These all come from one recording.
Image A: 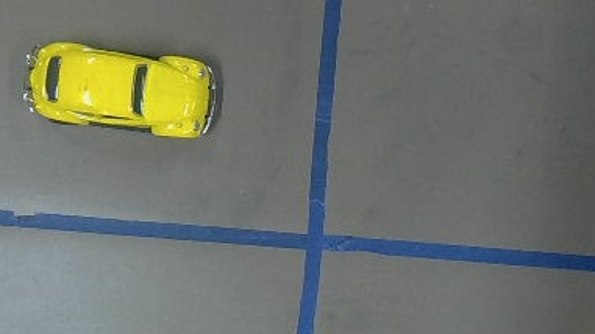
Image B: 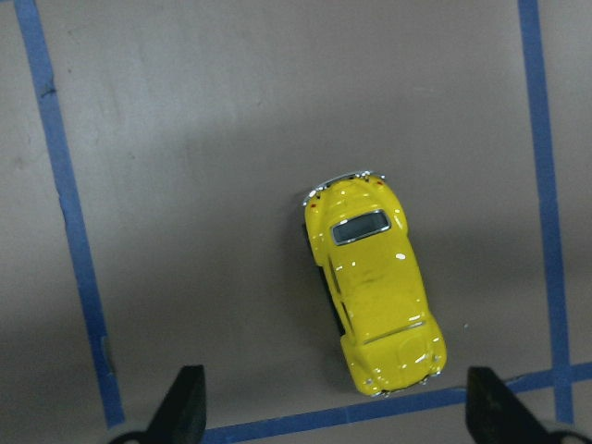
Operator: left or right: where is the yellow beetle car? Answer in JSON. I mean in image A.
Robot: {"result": "left"}
